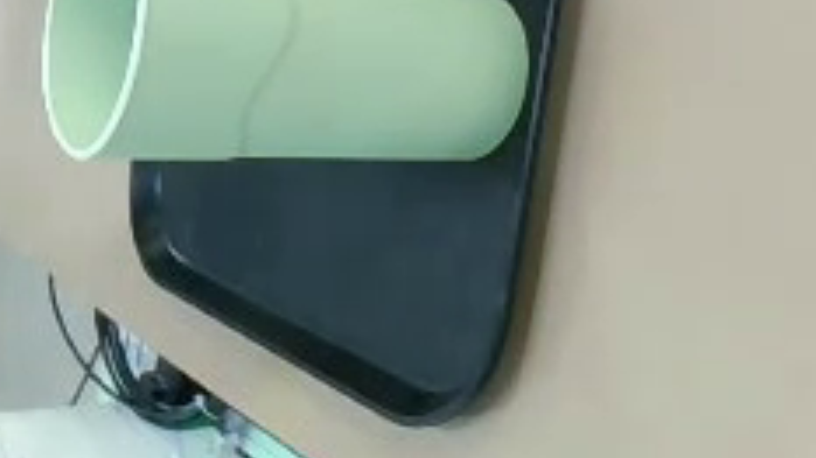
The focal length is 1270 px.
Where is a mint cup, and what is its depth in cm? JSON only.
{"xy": [208, 36], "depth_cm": 37.7}
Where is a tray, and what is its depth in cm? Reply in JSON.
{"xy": [365, 270], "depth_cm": 54.8}
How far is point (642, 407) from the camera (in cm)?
41.4
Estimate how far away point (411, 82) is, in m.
0.431
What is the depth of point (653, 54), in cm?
41.6
